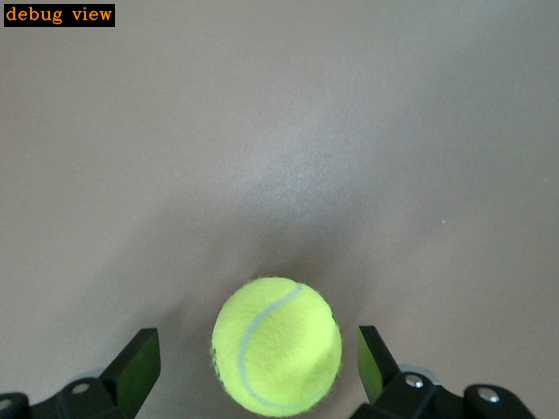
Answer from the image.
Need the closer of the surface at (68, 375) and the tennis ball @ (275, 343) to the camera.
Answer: the tennis ball @ (275, 343)
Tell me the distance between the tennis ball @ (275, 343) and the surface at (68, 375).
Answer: 14.3 cm
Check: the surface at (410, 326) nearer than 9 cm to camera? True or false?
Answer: false
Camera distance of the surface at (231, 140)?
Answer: 21.8 cm
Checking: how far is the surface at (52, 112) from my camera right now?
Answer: 21.4 cm
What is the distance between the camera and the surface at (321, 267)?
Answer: 21.6 cm
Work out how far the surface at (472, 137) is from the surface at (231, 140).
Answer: 16.0 cm
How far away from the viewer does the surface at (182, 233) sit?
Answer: 21.4 cm
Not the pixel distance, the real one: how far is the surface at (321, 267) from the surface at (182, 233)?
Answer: 9.1 cm
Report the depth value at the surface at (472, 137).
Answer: 22.4 cm
